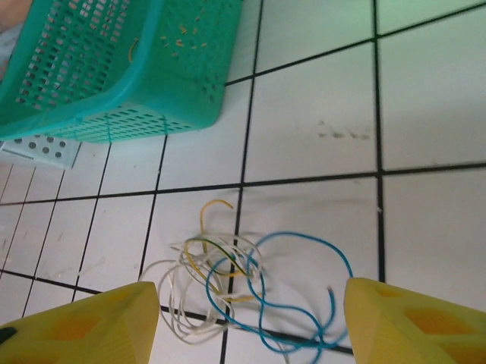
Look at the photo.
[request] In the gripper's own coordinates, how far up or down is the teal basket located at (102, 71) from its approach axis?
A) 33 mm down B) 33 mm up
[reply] B
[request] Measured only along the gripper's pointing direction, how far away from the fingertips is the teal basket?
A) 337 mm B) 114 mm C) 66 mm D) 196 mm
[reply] A
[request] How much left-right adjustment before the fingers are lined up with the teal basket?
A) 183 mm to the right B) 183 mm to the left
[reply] B
